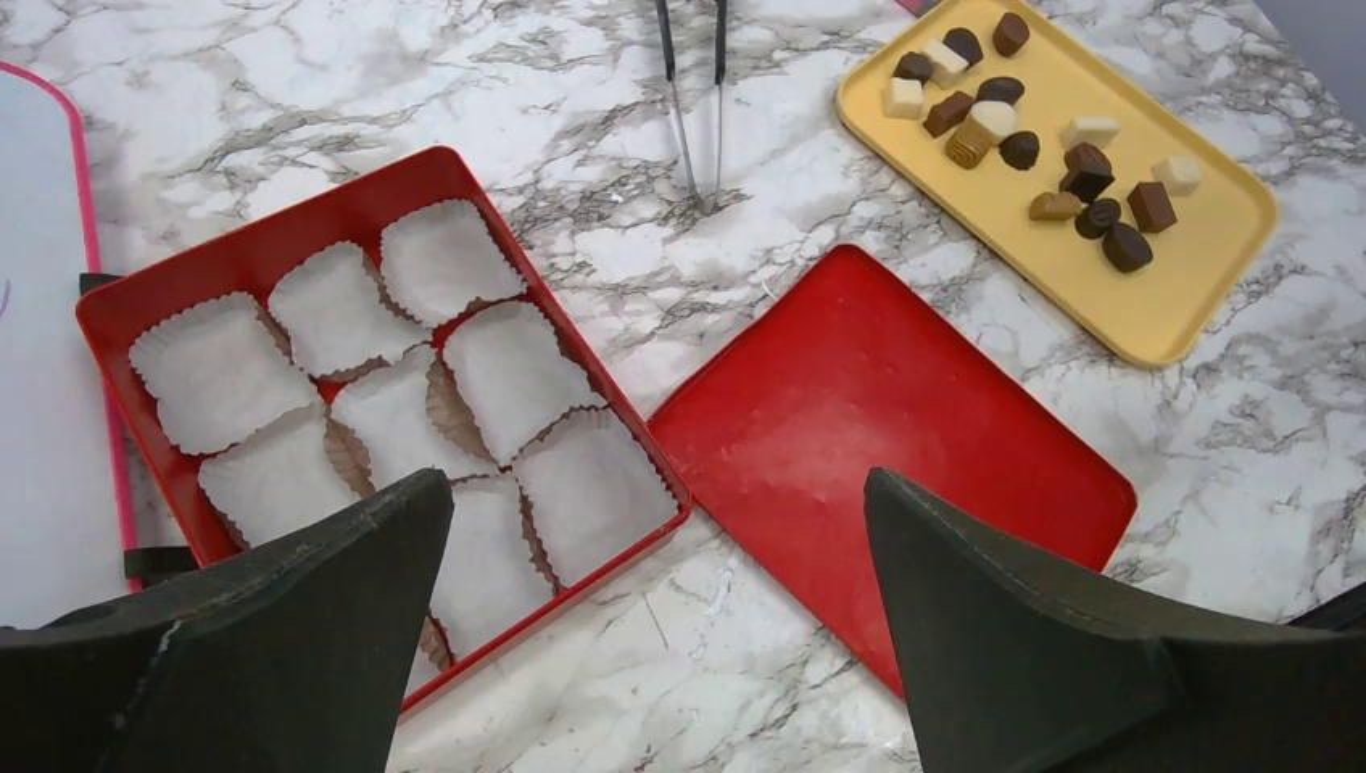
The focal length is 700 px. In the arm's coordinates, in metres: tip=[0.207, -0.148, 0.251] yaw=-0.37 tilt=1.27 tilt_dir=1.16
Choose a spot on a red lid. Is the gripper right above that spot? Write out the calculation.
Red lid: at (851, 387)
Going straight down, the gripper lands at: (613, 606)
Offset right in the picture ≈ 0.143 m
Offset up in the picture ≈ 0.132 m
Picture right, in the arm's axes = (cos(yaw), sin(yaw)) = (cos(-0.37), sin(-0.37)) = (0.932, -0.362)
Picture up, in the arm's axes = (-sin(yaw), cos(yaw)) = (0.362, 0.932)
Move = offset right · picture right + offset up · picture up = 0.143 · (0.932, -0.362) + 0.132 · (0.362, 0.932) = (0.181, 0.071) m
New position = tip + move = (0.207, -0.148) + (0.181, 0.071) = (0.388, -0.077) m
Length of the move = √(0.181² + 0.071²) = 0.194 m
Lined up (within 0.02 m)? 0.194 ≥ 0.02, so no
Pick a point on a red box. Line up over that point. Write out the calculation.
Red box: at (239, 261)
Going straight down, the gripper lands at: (613, 606)
Offset right in the picture ≈ -0.206 m
Offset up in the picture ≈ 0.168 m
Picture right, in the arm's axes = (cos(yaw), sin(yaw)) = (cos(-0.37), sin(-0.37)) = (0.932, -0.362)
Picture up, in the arm's axes = (-sin(yaw), cos(yaw)) = (0.362, 0.932)
Move = offset right · picture right + offset up · picture up = -0.206 · (0.932, -0.362) + 0.168 · (0.362, 0.932) = (-0.131, 0.231) m
New position = tip + move = (0.207, -0.148) + (-0.131, 0.231) = (0.076, 0.083) m
Length of the move = √((-0.131)² + 0.231²) = 0.266 m
Lined up already (within 0.02 m)? 0.266 ≥ 0.02, so no
